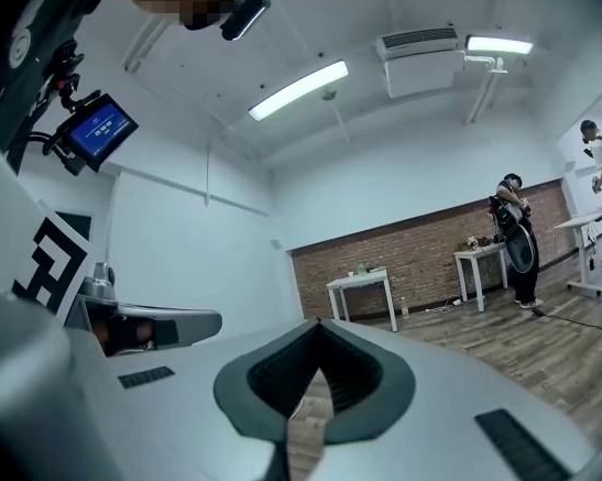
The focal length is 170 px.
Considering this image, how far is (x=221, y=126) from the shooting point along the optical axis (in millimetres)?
2233

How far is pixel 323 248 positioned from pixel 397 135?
7.846 ft

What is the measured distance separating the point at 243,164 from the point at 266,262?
1759mm

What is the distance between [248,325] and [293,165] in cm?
293.4

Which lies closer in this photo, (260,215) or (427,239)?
(427,239)

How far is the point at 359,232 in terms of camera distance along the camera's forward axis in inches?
103.58

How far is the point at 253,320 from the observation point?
223.8cm

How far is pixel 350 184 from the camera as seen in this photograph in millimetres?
2616

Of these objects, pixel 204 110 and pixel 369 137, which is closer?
pixel 204 110

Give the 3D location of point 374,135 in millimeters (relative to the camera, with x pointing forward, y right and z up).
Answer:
(2448, 1264, 1854)

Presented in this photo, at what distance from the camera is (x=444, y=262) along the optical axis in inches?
76.86

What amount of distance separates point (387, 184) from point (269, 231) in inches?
86.45

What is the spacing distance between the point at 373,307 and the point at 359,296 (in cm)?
29.5

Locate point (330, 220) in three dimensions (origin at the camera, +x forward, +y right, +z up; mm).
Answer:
(2743, 498, 334)

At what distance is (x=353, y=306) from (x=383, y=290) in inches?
22.43

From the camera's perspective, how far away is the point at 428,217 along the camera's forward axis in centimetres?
210.9

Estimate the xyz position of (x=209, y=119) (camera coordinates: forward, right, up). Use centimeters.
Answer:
(208.0, -145.0, 183.6)

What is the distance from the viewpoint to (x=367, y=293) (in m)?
2.493

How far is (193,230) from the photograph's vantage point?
70.79 inches

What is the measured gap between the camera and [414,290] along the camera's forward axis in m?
2.140

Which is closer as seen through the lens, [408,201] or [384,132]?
[408,201]
